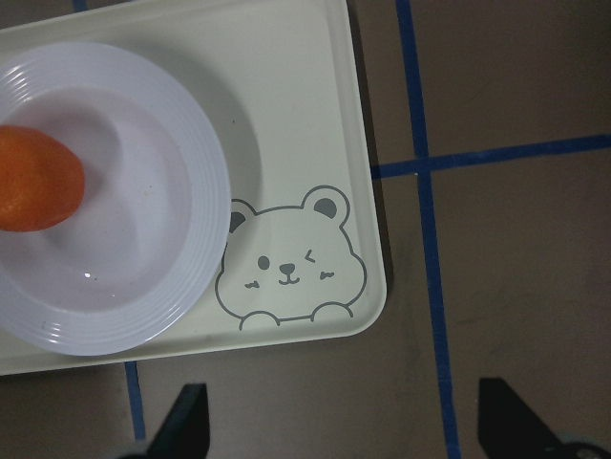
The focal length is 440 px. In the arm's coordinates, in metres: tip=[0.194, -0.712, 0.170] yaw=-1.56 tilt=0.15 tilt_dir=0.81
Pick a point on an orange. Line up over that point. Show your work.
Orange: pixel (41, 172)
Going straight down, the gripper lands at: (350, 310)
Offset right in the picture ≈ -0.197 m
Offset up in the picture ≈ 0.100 m
Picture right, in the arm's axes = (cos(yaw), sin(yaw)) = (cos(-1.56), sin(-1.56)) = (0.011, -1.000)
Picture up, in the arm's axes = (-sin(yaw), cos(yaw)) = (1.000, 0.011)
Move = offset right × picture right + offset up × picture up = -0.197 × (0.011, -1.000) + 0.100 × (1.000, 0.011) = (0.098, 0.198) m
Target = tip + move = (0.194, -0.712) + (0.098, 0.198) = (0.292, -0.514) m
Distance to move = √(0.098² + 0.198²) = 0.221 m
Lined up to begin with (within 0.02 m)? 0.221 ≥ 0.02, so no
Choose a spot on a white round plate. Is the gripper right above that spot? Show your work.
White round plate: pixel (94, 284)
Going straight down, the gripper lands at: (350, 310)
Offset right in the picture ≈ -0.200 m
Offset up in the picture ≈ 0.020 m
Picture right, in the arm's axes = (cos(yaw), sin(yaw)) = (cos(-1.56), sin(-1.56)) = (0.011, -1.000)
Picture up, in the arm's axes = (-sin(yaw), cos(yaw)) = (1.000, 0.011)
Move = offset right × picture right + offset up × picture up = -0.200 × (0.011, -1.000) + 0.020 × (1.000, 0.011) = (0.018, 0.200) m
Target = tip + move = (0.194, -0.712) + (0.018, 0.200) = (0.212, -0.512) m
Distance to move = √(0.018² + 0.200²) = 0.201 m
Lined up (within 0.02 m)? 0.201 ≥ 0.02, so no
